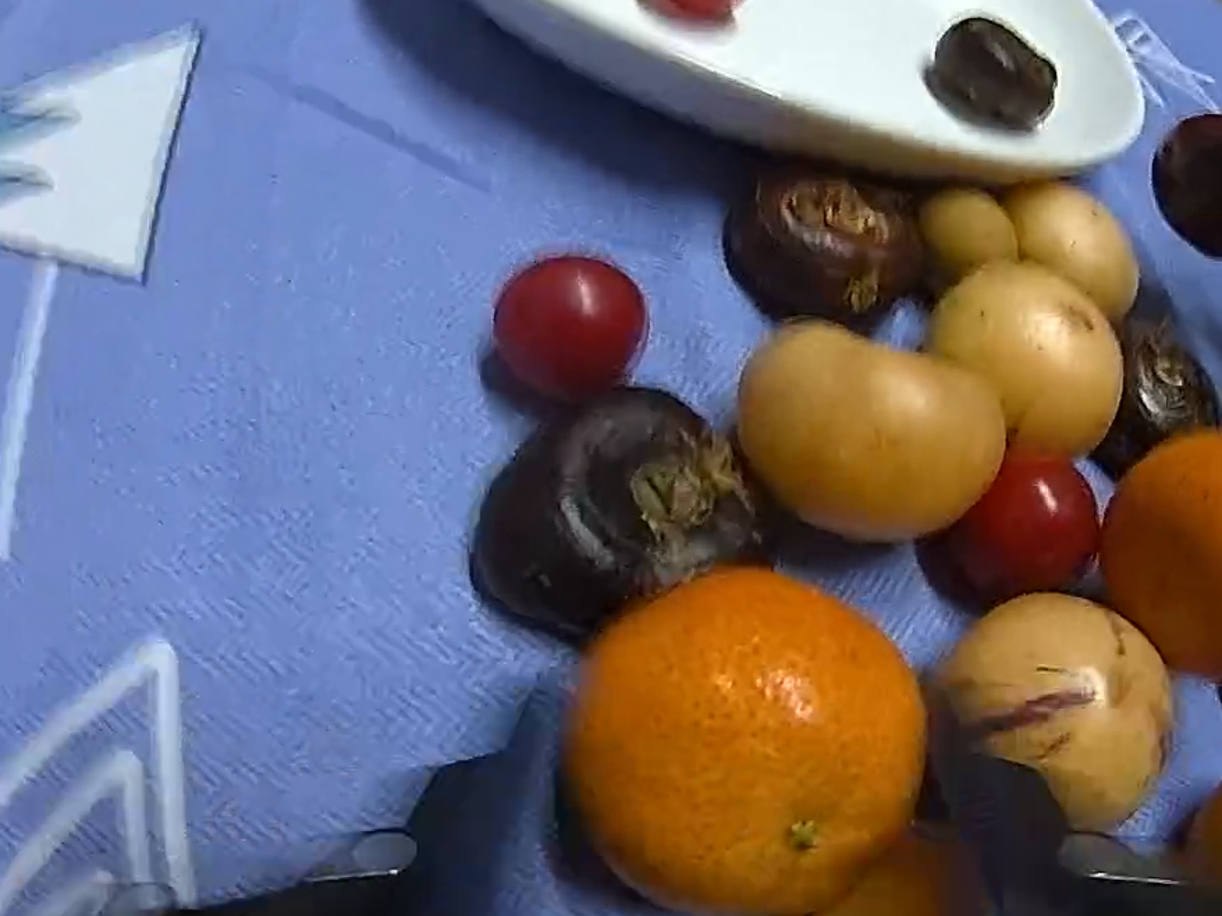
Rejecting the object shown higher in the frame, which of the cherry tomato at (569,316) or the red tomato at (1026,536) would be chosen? the red tomato
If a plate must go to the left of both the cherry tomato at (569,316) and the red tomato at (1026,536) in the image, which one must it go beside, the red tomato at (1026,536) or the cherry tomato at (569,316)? the cherry tomato
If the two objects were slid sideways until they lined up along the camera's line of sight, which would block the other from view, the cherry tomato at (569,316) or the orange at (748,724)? the orange
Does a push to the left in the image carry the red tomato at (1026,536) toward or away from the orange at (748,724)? toward
